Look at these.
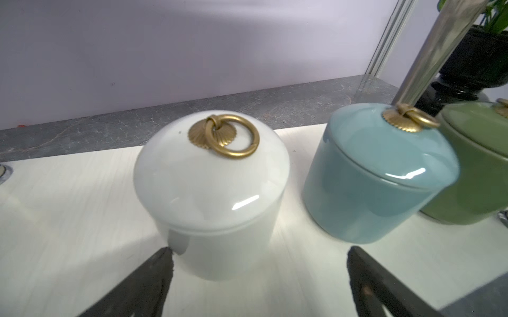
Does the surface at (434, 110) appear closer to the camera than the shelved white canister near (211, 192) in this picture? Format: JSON {"estimate": false}
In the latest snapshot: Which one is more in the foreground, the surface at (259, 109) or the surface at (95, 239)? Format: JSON {"estimate": "surface at (95, 239)"}
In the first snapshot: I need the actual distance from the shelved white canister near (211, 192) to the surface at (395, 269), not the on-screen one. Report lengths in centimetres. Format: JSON {"estimate_cm": 15.0}
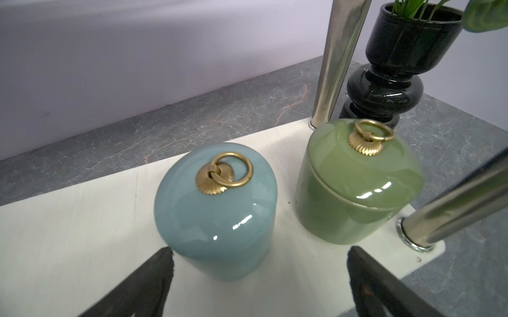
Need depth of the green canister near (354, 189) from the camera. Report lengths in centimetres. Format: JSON {"estimate_cm": 10.8}
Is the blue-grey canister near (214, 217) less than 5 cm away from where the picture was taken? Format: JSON {"estimate": false}
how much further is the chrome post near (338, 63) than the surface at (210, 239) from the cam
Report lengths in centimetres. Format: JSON {"estimate_cm": 10.6}
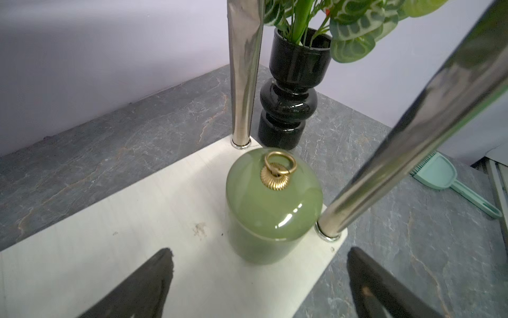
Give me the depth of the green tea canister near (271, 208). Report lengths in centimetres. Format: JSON {"estimate_cm": 11.9}
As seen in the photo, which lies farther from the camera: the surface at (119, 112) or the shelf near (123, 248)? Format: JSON {"estimate": "surface at (119, 112)"}
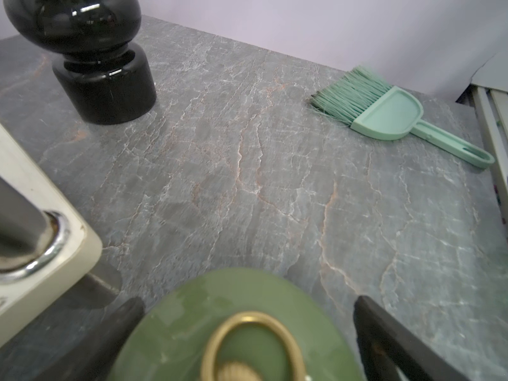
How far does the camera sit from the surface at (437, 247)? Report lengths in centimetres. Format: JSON {"estimate_cm": 17.8}
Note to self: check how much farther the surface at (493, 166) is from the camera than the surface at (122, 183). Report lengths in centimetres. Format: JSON {"estimate_cm": 5.9}
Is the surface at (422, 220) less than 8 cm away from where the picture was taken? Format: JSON {"estimate": false}
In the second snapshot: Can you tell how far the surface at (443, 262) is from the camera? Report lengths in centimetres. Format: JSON {"estimate_cm": 20.7}
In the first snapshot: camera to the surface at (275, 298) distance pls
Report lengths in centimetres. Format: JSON {"estimate_cm": 11.4}
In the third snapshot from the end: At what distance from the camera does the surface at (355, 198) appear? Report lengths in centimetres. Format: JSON {"estimate_cm": 10.7}
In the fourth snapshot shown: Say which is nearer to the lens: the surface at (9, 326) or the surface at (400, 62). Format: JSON {"estimate": "surface at (9, 326)"}
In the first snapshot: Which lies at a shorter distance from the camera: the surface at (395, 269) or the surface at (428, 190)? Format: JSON {"estimate": "surface at (428, 190)"}
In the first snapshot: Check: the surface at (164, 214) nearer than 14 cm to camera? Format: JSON {"estimate": true}
